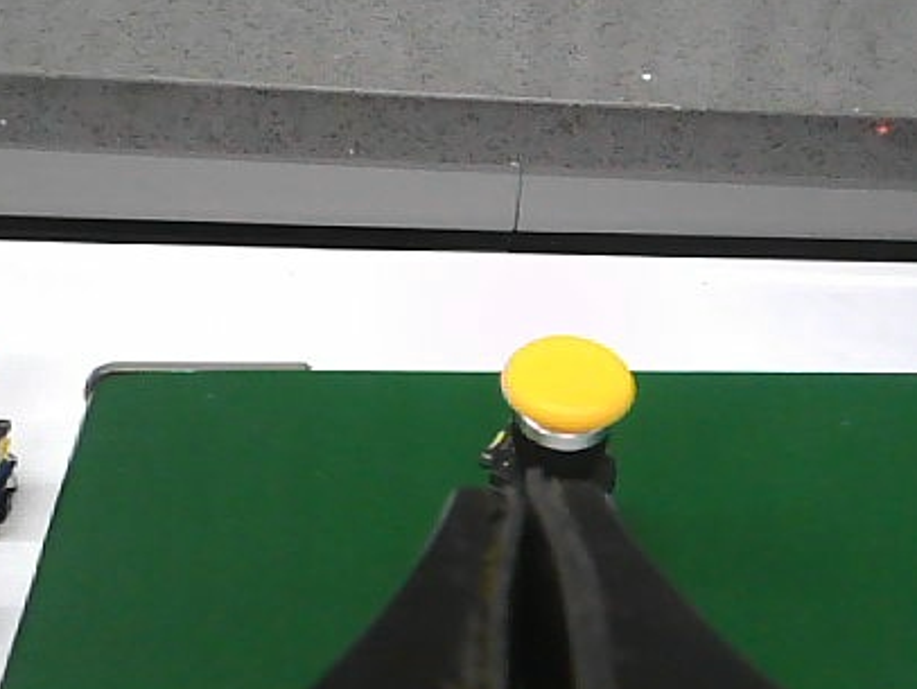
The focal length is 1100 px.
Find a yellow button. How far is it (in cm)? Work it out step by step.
Pixel: (568, 385)
Edges: (502, 384), (633, 384)
Size in pixels = 633 - 502 = 131 px
Physical size ≈ 3.8 cm
Distance from the camera = focal length · physical size / size in pixels = 1100 · 3.8 / 131 = 31.9 cm
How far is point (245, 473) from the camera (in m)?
0.375
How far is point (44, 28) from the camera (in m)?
0.566
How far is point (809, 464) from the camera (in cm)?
40.1
